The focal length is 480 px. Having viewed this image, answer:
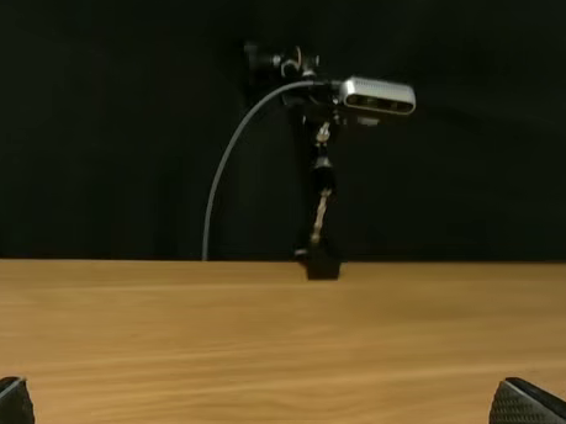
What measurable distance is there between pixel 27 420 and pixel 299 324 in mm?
509

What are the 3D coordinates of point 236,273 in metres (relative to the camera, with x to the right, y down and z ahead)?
(-0.064, 0.083, 0.653)

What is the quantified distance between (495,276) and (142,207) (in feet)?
1.819

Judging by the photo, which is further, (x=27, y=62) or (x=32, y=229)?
(x=32, y=229)

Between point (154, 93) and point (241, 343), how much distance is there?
0.353 m

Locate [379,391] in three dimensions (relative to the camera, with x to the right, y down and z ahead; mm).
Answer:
(98, 184, 490)

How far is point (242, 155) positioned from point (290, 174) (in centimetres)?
8.0

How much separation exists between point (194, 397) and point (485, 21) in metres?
0.659

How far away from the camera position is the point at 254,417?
0.431 meters

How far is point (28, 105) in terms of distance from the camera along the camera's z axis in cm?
61.6

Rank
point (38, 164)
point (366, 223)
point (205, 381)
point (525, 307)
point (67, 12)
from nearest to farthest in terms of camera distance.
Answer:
point (205, 381) → point (67, 12) → point (38, 164) → point (525, 307) → point (366, 223)

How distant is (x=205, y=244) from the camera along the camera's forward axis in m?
0.666

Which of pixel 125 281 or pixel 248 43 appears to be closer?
pixel 125 281

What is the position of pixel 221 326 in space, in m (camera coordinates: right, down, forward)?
(-0.071, 0.131, 0.544)

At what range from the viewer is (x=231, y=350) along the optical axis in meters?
0.509

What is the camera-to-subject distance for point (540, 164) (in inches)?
33.43

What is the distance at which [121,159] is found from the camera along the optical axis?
0.672m

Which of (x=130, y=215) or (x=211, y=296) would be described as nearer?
(x=211, y=296)

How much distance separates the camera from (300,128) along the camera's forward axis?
2.347 ft

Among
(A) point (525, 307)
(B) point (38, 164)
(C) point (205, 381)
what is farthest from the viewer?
(A) point (525, 307)

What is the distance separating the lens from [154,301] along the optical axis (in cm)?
56.4

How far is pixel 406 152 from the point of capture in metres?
0.793

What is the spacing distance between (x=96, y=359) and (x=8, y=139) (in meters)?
0.345
